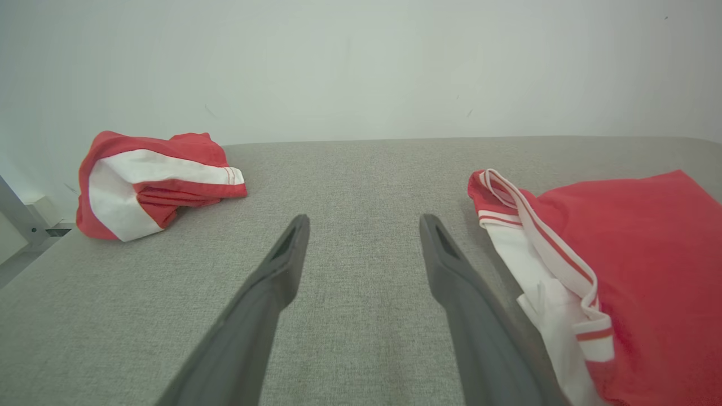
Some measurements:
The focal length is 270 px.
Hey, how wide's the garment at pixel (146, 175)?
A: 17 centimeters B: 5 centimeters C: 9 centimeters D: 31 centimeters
C
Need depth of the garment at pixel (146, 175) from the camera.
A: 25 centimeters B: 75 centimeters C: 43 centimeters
A
